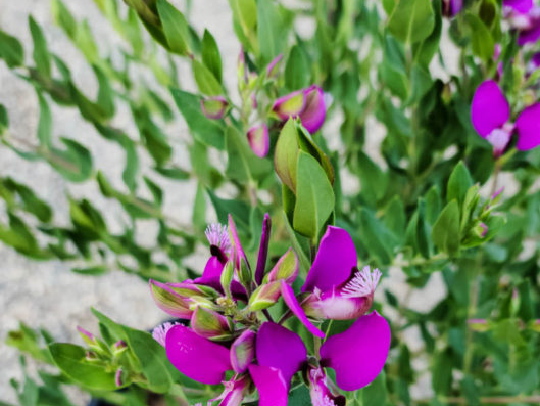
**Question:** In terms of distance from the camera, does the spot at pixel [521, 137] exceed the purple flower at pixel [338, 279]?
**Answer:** yes

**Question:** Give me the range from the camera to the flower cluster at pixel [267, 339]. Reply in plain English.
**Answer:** Approximately 29.4 cm.

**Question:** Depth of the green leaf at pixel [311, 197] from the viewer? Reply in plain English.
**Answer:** The depth is 28.3 cm.

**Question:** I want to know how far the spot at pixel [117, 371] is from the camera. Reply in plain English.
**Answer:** The camera is 35.5 cm from the spot at pixel [117, 371].

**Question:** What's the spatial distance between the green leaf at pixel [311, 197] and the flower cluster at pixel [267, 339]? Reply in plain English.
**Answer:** They're about 3.9 cm apart.

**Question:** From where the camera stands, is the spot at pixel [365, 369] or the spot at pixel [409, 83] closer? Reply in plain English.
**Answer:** The spot at pixel [365, 369] is in front.

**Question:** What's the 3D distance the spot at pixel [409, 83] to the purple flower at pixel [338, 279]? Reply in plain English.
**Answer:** That's roughly 13.1 cm.

